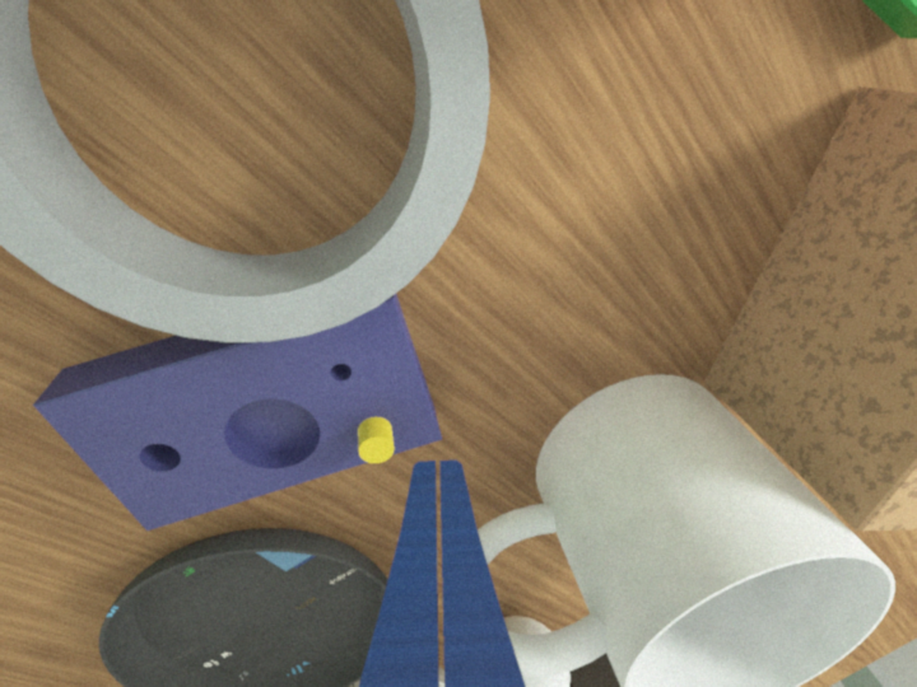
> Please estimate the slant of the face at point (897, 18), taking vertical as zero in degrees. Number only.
0
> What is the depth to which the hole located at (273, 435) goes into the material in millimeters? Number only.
7
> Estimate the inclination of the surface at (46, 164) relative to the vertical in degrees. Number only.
0
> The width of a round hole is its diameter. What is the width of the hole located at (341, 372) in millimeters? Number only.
5
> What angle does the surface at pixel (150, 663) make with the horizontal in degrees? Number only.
57
